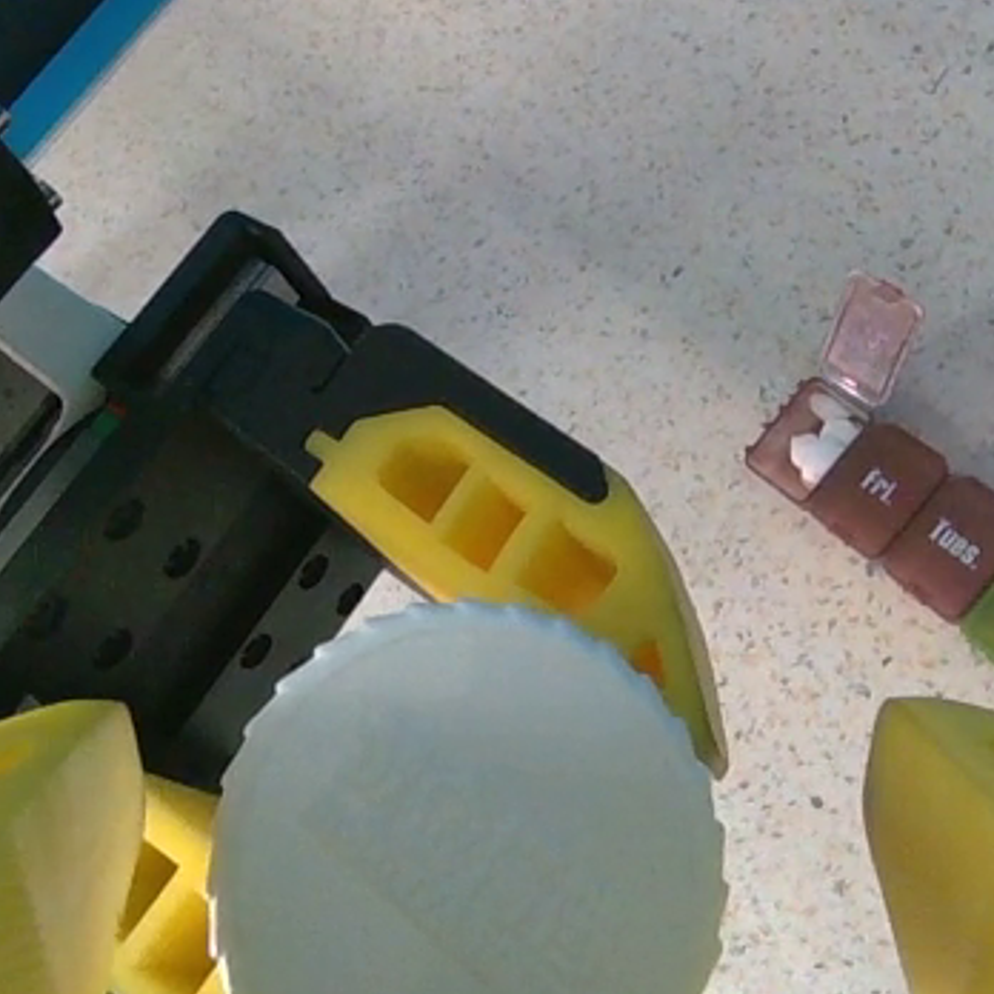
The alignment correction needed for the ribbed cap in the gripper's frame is 0.3 centimeters left and 0.1 centimeters down.
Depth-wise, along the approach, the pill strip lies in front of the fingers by 21.3 centimeters.
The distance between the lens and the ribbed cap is 8.7 centimeters.
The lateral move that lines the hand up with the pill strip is 13.5 centimeters right.
